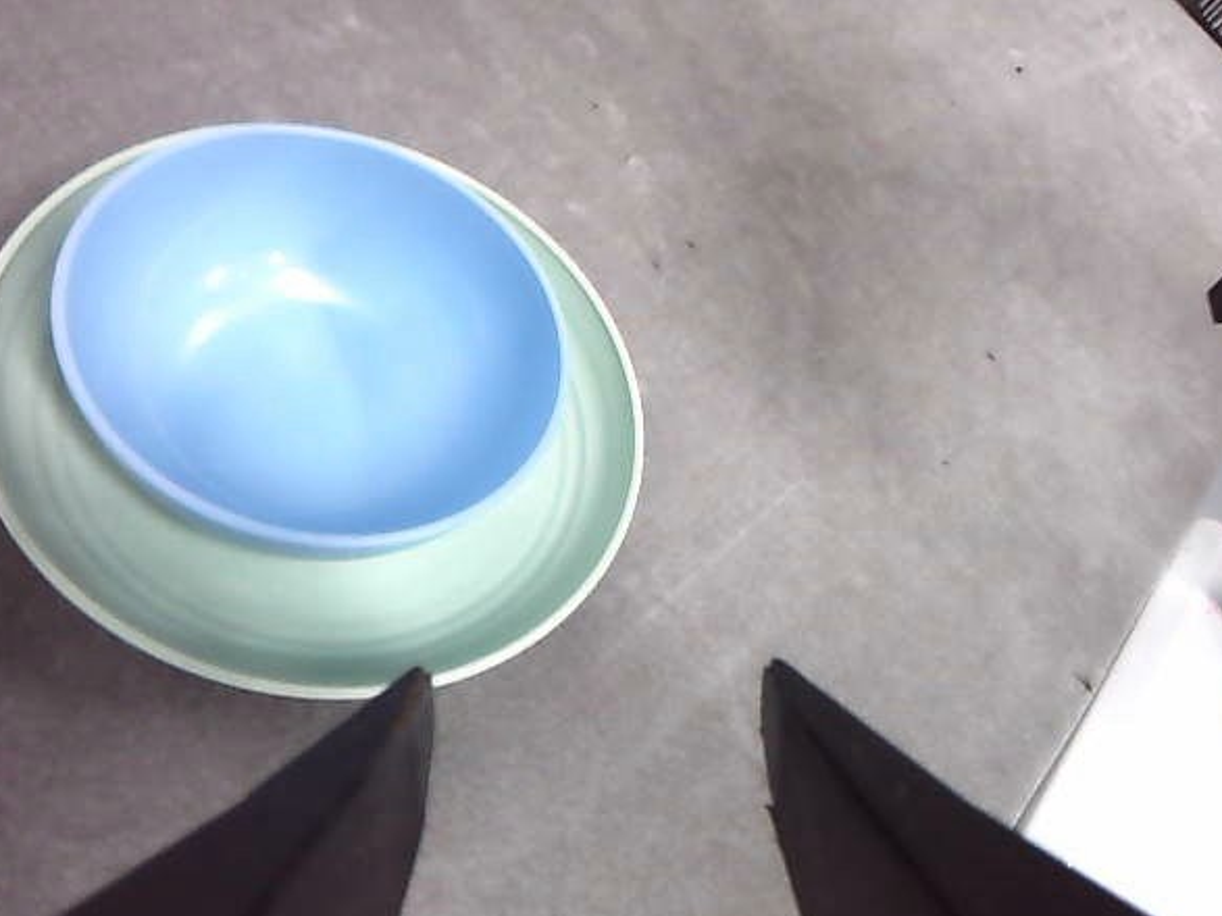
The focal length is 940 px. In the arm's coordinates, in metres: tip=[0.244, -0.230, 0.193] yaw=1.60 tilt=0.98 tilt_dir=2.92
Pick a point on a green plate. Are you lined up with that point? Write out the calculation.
Green plate: pixel (244, 615)
Going straight down, the gripper lands at: (392, 897)
Offset right in the image ≈ -0.052 m
Offset up in the image ≈ 0.068 m
Image right, in the arm's axes = (cos(yaw), sin(yaw)) = (cos(1.60), sin(1.60)) = (-0.029, 1.000)
Image up, in the arm's axes = (-sin(yaw), cos(yaw)) = (-1.000, -0.029)
Move = offset right · image right + offset up · image up = -0.052 · (-0.029, 1.000) + 0.068 · (-1.000, -0.029) = (-0.066, -0.054) m
New position = tip + move = (0.244, -0.230) + (-0.066, -0.054) = (0.178, -0.284) m
Length of the move = √((-0.066)² + (-0.054)²) = 0.085 m
Lined up (within 0.02 m)? 0.085 ≥ 0.02, so no
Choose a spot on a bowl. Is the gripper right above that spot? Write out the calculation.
Bowl: pixel (309, 334)
Going straight down, the gripper lands at: (392, 897)
Offset right in the image ≈ -0.051 m
Offset up in the image ≈ 0.170 m
Image right, in the arm's axes = (cos(yaw), sin(yaw)) = (cos(1.60), sin(1.60)) = (-0.029, 1.000)
Image up, in the arm's axes = (-sin(yaw), cos(yaw)) = (-1.000, -0.029)
Move = offset right · image right + offset up · image up = -0.051 · (-0.029, 1.000) + 0.170 · (-1.000, -0.029) = (-0.169, -0.056) m
New position = tip + move = (0.244, -0.230) + (-0.169, -0.056) = (0.075, -0.286) m
Length of the move = √((-0.169)² + (-0.056)²) = 0.178 m
Lined up (within 0.02 m)? 0.178 ≥ 0.02, so no
